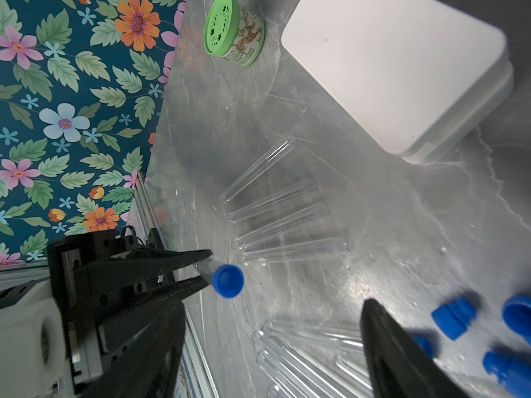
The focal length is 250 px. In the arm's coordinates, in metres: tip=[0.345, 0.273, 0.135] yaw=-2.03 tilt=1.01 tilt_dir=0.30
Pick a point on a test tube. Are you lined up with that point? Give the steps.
Test tube: at (287, 143)
Going straight down, the gripper lands at: (393, 274)
Offset right in the picture ≈ -0.098 m
Offset up in the picture ≈ 0.113 m
Picture right, in the arm's axes = (cos(yaw), sin(yaw)) = (cos(-2.03), sin(-2.03)) = (-0.443, -0.896)
Picture up, in the arm's axes = (-sin(yaw), cos(yaw)) = (0.896, -0.443)
Move = offset right * picture right + offset up * picture up = -0.098 * (-0.443, -0.896) + 0.113 * (0.896, -0.443) = (0.145, 0.038) m
Target = tip + move = (0.345, 0.273) + (0.145, 0.038) = (0.490, 0.311) m
Distance to move = sqrt(0.145^2 + 0.038^2) = 0.150 m
Lined up (within 0.02 m)? 0.150 >= 0.02, so no
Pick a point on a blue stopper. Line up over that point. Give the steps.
Blue stopper: at (454, 315)
Going straight down, the gripper lands at: (393, 274)
Offset right in the picture ≈ 0.034 m
Offset up in the picture ≈ -0.015 m
Picture right, in the arm's axes = (cos(yaw), sin(yaw)) = (cos(-2.03), sin(-2.03)) = (-0.443, -0.896)
Picture up, in the arm's axes = (-sin(yaw), cos(yaw)) = (0.896, -0.443)
Move = offset right * picture right + offset up * picture up = 0.034 * (-0.443, -0.896) + (-0.015) * (0.896, -0.443) = (-0.029, -0.024) m
Target = tip + move = (0.345, 0.273) + (-0.029, -0.024) = (0.316, 0.249) m
Distance to move = sqrt((-0.029)^2 + (-0.024)^2) = 0.038 m
Lined up before moving (within 0.02 m)? 0.038 >= 0.02, so no
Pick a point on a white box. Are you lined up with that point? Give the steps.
White box: at (413, 65)
Going straight down, the gripper lands at: (393, 274)
Offset right in the picture ≈ 0.040 m
Offset up in the picture ≈ 0.108 m
Picture right, in the arm's axes = (cos(yaw), sin(yaw)) = (cos(-2.03), sin(-2.03)) = (-0.443, -0.896)
Picture up, in the arm's axes = (-sin(yaw), cos(yaw)) = (0.896, -0.443)
Move = offset right * picture right + offset up * picture up = 0.040 * (-0.443, -0.896) + 0.108 * (0.896, -0.443) = (0.079, -0.084) m
Target = tip + move = (0.345, 0.273) + (0.079, -0.084) = (0.424, 0.189) m
Distance to move = sqrt(0.079^2 + (-0.084)^2) = 0.115 m
Lined up (within 0.02 m)? 0.115 >= 0.02, so no
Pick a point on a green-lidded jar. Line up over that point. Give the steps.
Green-lidded jar: at (235, 29)
Going straight down, the gripper lands at: (393, 274)
Offset right in the picture ≈ -0.132 m
Offset up in the picture ≈ 0.238 m
Picture right, in the arm's axes = (cos(yaw), sin(yaw)) = (cos(-2.03), sin(-2.03)) = (-0.443, -0.896)
Picture up, in the arm's axes = (-sin(yaw), cos(yaw)) = (0.896, -0.443)
Move = offset right * picture right + offset up * picture up = -0.132 * (-0.443, -0.896) + 0.238 * (0.896, -0.443) = (0.272, 0.013) m
Target = tip + move = (0.345, 0.273) + (0.272, 0.013) = (0.617, 0.286) m
Distance to move = sqrt(0.272^2 + 0.013^2) = 0.272 m
Lined up before moving (within 0.02 m)? 0.272 >= 0.02, so no
